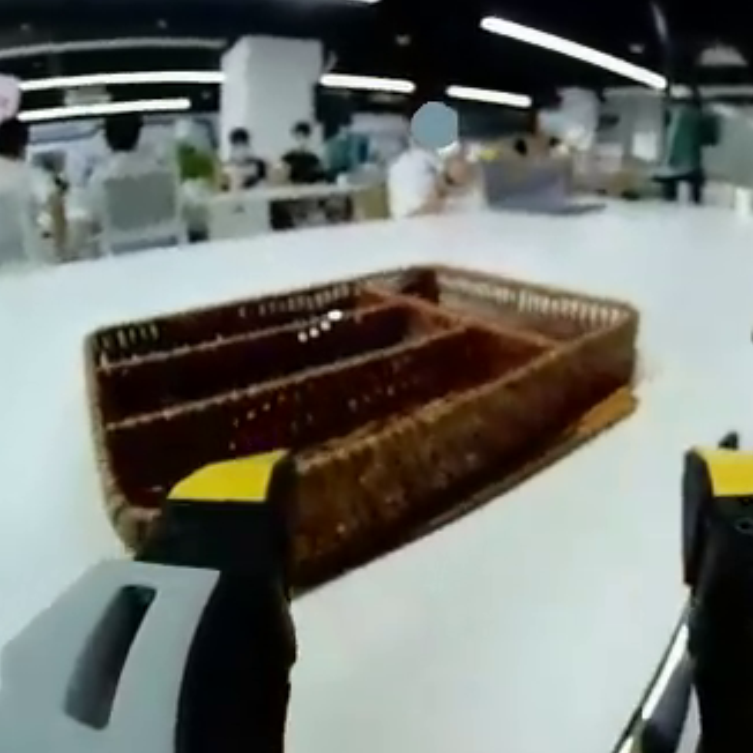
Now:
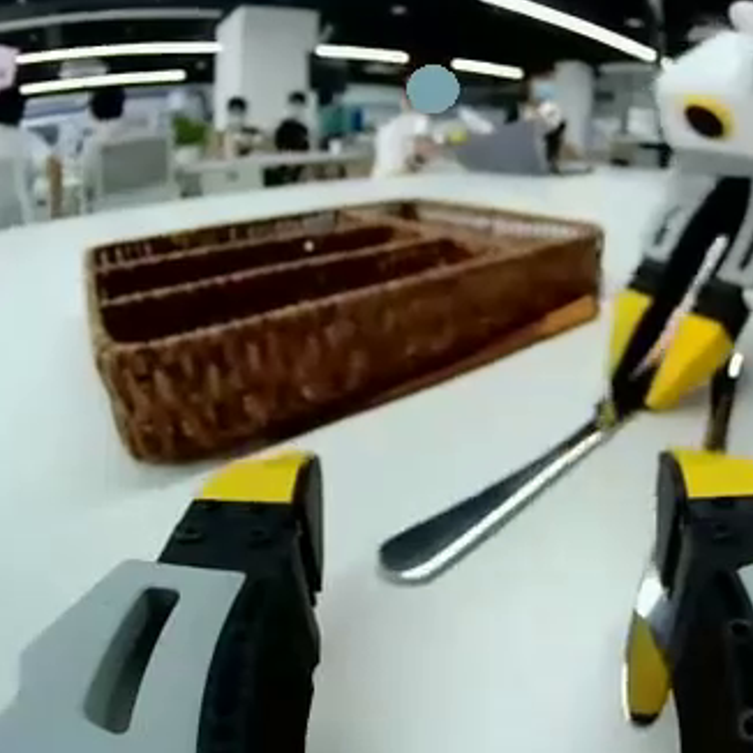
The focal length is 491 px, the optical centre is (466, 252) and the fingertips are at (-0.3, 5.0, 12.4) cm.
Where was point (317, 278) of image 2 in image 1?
[339, 384]
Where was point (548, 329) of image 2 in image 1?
[586, 430]
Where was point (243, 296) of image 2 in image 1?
[258, 409]
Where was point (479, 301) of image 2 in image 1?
[515, 411]
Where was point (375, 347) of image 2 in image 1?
[411, 481]
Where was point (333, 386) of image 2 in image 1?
[369, 521]
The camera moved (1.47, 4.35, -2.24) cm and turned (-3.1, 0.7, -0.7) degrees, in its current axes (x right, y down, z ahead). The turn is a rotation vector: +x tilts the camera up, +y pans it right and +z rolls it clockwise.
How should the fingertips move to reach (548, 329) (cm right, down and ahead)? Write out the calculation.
In image 1: (586, 430)
Lens distortion: too large to triangulate
Depth ≈ 29.8 cm
Right of the camera = (x - centre x) · depth / focal length = (548 - 466) · 29.8 / 491 = 5.0 cm
Down from the camera = (y - centre y) · depth / focal length = (329 - 252) · 29.8 / 491 = 4.7 cm
From the fingertips = (right, down, depth) - fingertips = (5.0, 4.7, 29.8) - (-0.3, 5.0, 12.4) = (5.3, -0.3, 17.4) cm
Would the fingertips close on that exact spot? no
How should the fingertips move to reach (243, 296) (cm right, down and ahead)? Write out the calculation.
In image 1: (258, 409)
Lens distortion: too large to triangulate
Depth ≈ 25.8 cm
Right of the camera ≈ -12.7 cm
Down from the camera ≈ 2.5 cm
From the fingertips = (right, down, depth) - fingertips = (-12.7, 2.5, 25.8) - (-0.3, 5.0, 12.4) = (-12.4, -2.5, 13.4) cm
Would the fingertips close on that exact spot? no
